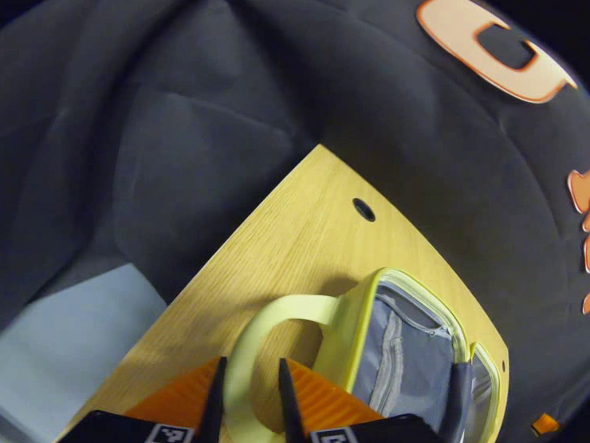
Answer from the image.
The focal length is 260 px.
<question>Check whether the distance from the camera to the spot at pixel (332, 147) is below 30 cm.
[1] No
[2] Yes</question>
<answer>1</answer>
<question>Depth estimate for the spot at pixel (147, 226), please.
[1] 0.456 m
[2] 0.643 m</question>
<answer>2</answer>
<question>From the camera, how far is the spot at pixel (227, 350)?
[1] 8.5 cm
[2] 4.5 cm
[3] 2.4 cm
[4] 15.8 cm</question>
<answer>4</answer>
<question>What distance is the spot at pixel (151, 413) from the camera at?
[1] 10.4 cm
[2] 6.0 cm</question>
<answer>2</answer>
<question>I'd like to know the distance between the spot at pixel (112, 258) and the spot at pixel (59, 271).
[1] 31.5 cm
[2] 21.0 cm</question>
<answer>2</answer>
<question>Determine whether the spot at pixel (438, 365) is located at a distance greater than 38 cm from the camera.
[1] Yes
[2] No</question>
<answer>2</answer>
